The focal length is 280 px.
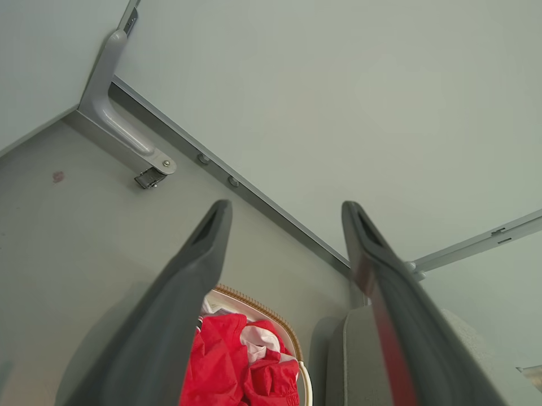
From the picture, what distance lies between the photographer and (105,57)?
1.399ft

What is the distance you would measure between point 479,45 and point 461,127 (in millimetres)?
157

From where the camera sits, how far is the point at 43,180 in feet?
1.570

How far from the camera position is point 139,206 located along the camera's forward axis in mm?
578

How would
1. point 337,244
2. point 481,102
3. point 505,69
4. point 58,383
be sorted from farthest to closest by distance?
point 337,244 → point 481,102 → point 505,69 → point 58,383

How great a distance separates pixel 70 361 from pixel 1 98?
1.175 ft

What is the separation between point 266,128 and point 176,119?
0.698ft

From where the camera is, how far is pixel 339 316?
852 millimetres

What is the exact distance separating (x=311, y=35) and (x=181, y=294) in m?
0.524

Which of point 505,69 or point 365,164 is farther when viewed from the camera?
point 365,164

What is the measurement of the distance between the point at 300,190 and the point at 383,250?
0.645 m

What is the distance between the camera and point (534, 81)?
456 mm

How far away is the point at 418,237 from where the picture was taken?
0.769m

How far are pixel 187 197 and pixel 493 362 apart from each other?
75.5cm

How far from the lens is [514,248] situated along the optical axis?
0.739 meters

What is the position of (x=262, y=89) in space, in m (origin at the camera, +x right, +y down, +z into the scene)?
(-0.017, -0.233, 0.558)

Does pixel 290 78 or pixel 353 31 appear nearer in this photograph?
pixel 353 31

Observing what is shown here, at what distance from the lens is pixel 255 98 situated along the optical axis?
573 millimetres

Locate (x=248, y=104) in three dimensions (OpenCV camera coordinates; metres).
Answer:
(-0.046, -0.212, 0.584)

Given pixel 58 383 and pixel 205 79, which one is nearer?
pixel 58 383

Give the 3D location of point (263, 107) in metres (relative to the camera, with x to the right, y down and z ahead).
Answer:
(-0.014, -0.204, 0.584)

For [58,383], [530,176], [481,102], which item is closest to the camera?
[58,383]

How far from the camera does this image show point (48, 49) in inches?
12.46
